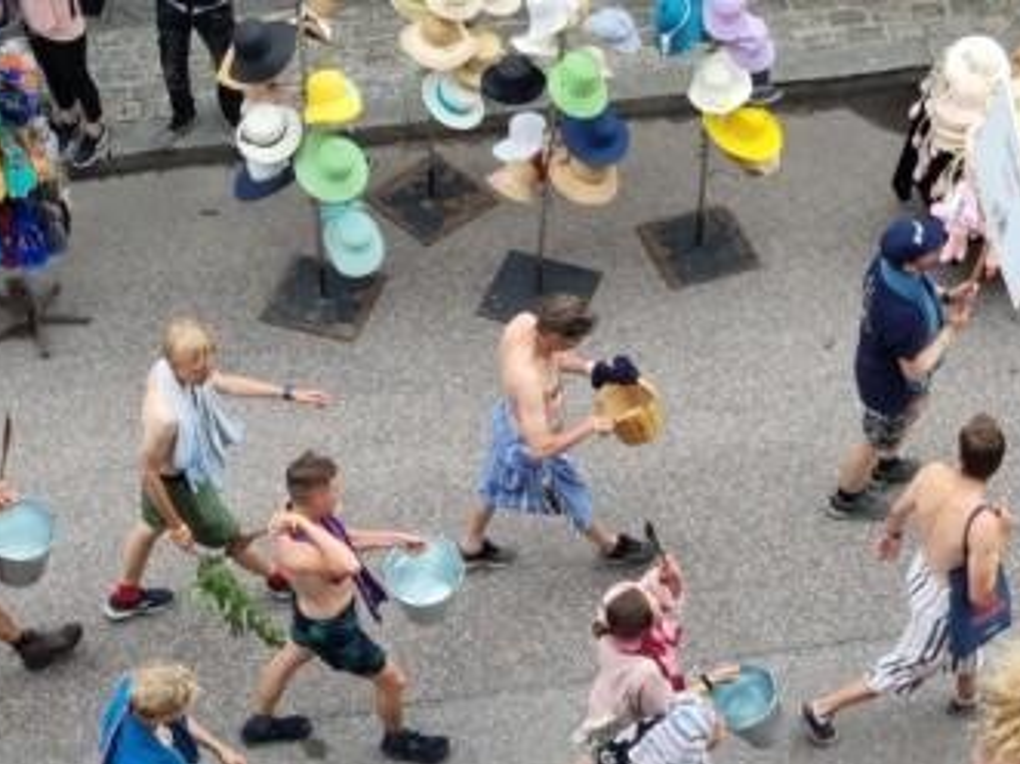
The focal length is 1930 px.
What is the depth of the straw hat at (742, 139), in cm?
901.6
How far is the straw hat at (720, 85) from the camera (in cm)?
888.3
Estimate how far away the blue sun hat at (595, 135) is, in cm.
896.1
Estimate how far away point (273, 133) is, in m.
8.66
